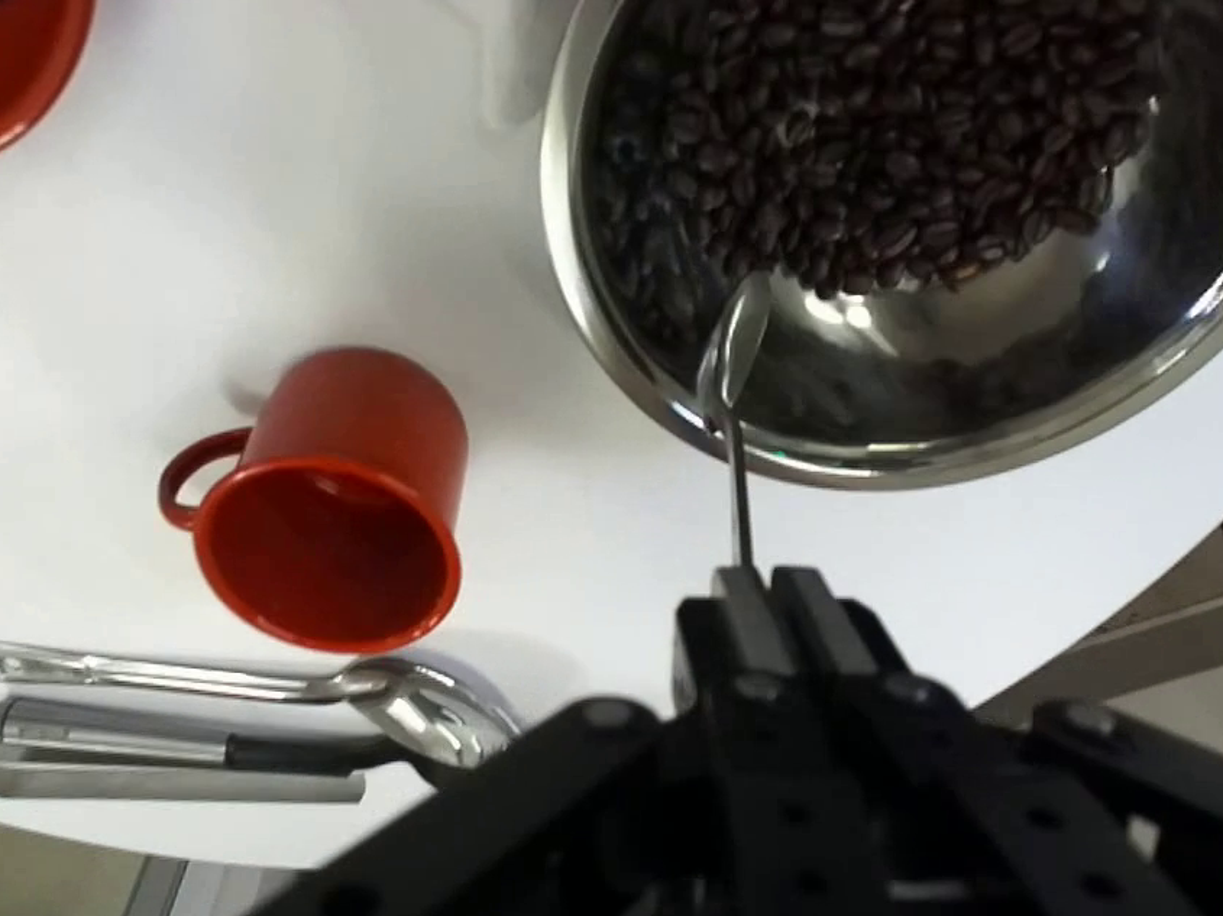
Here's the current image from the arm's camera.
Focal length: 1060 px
If you stood where the camera is, facing the same way, which way, left or right, would you turn your head to look straight at the red mug? -> left
To push the red mug off the farther of the photo's left and right edges, which side of it do I poke, right or left? -> left
